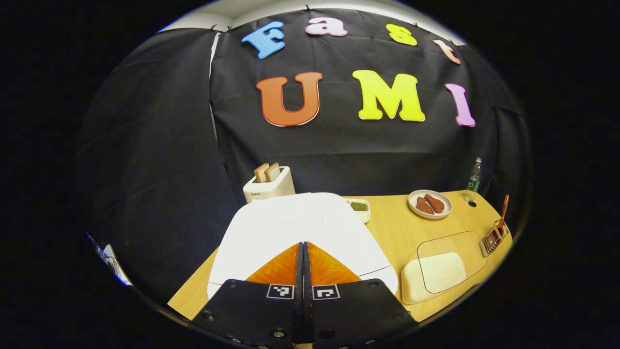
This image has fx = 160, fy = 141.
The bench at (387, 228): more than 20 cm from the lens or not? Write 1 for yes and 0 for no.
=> 1
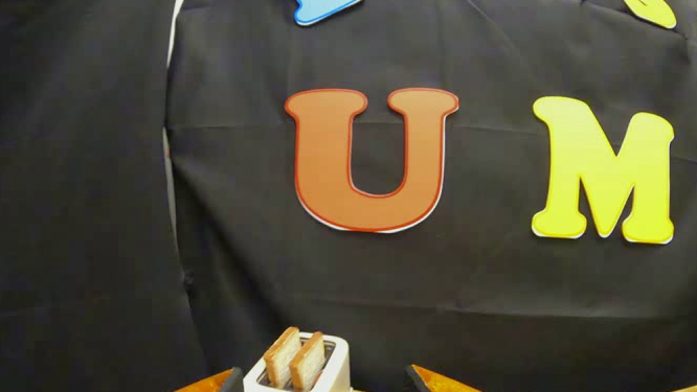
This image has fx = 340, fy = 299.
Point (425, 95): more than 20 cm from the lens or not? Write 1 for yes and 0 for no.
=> 1
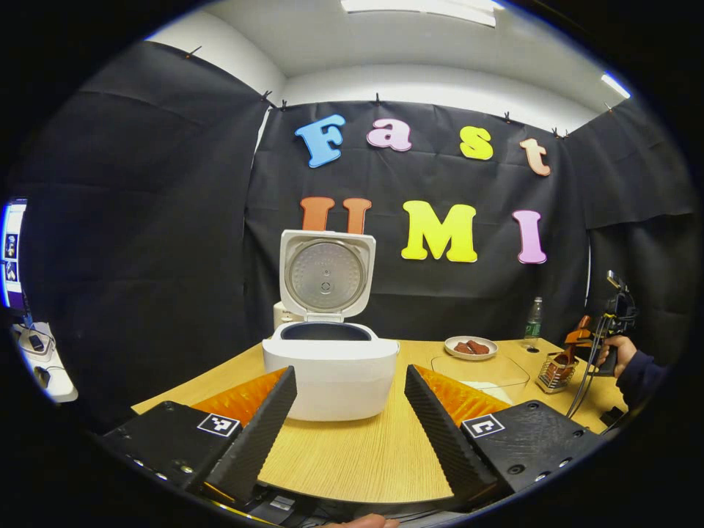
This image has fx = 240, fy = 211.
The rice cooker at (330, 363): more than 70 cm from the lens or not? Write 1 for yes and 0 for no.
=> 0
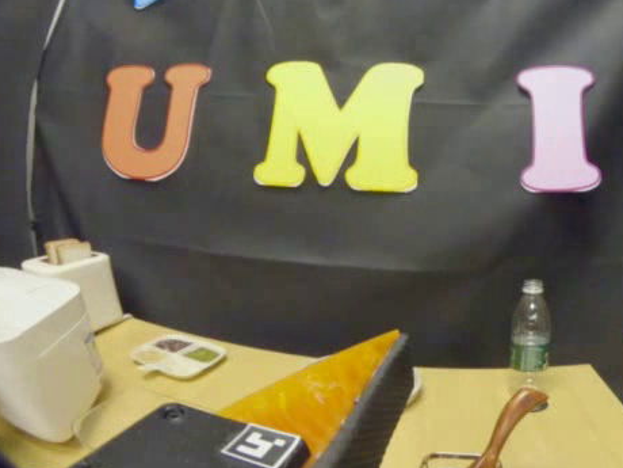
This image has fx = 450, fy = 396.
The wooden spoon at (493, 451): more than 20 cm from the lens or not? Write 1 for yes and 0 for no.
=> 1
